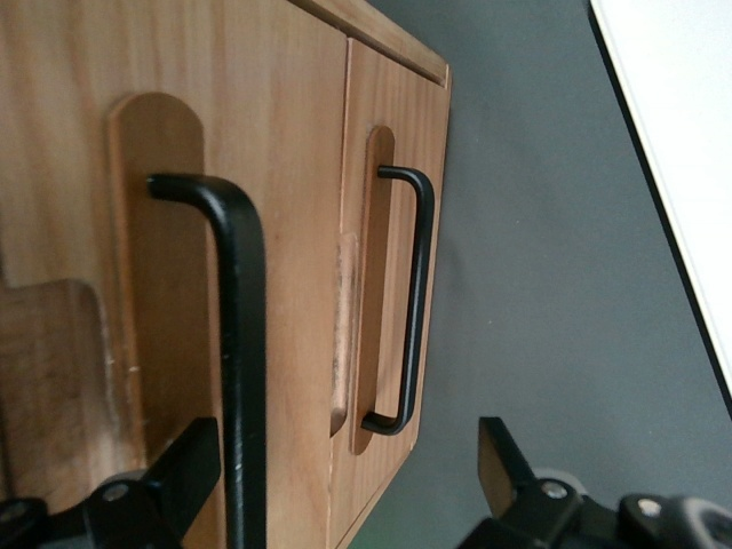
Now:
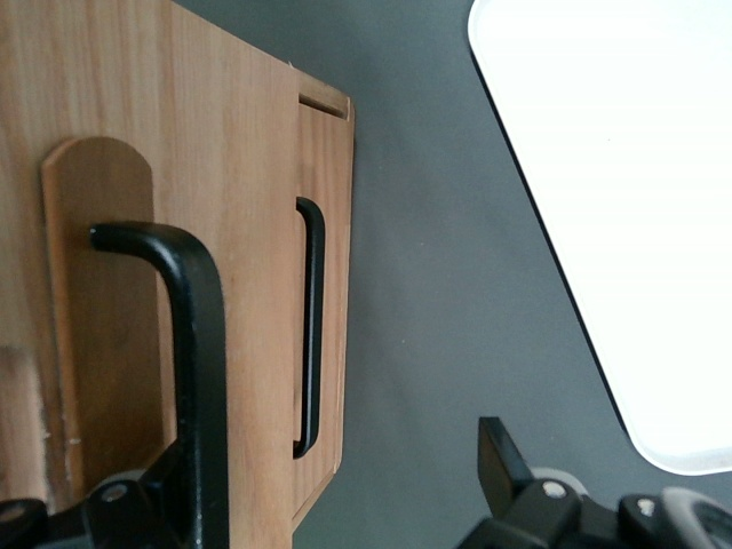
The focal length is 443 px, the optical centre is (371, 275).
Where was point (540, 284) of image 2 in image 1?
[649, 267]
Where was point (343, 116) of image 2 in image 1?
[442, 83]
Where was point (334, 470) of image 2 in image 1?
[411, 447]
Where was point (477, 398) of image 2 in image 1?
[567, 384]
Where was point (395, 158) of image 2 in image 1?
[493, 130]
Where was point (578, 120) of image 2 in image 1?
[712, 86]
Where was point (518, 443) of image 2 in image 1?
[610, 434]
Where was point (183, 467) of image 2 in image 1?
on the gripper
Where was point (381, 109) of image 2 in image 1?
[481, 77]
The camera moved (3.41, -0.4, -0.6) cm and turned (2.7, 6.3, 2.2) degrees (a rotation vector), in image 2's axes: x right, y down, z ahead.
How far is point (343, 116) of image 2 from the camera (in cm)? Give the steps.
In image 1: (442, 83)
Lens distortion: small
With the camera's turn undone = (442, 83) rotated by (-2.7, -6.3, -2.2) degrees = (385, 108)
Shift in x = 385 - 343 = 42 px
Pixels from centre = 385 - 371 = 14 px
Depth = (focal length · move right - pixels from centre · move ahead) / shift = (443 · 3.41 - 14 · (-0.6)) / 42 = (1510.63 - (-8.4)) / 42 = 1519.03 / 42 = 36.2 cm
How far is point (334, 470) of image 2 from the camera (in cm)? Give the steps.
In image 1: (411, 447)
Lens distortion: small
With the camera's turn undone = (411, 447) rotated by (-2.7, -6.3, -2.2) degrees = (370, 470)
Shift in x = 370 - 334 = 36 px
Pixels from centre = 370 - 371 = -1 px
Depth = (focal length · move right - pixels from centre · move ahead) / shift = (443 · 3.41 - (-1) · (-0.6)) / 36 = (1510.63 - 0.6) / 36 = 1510.03 / 36 = 41.9 cm
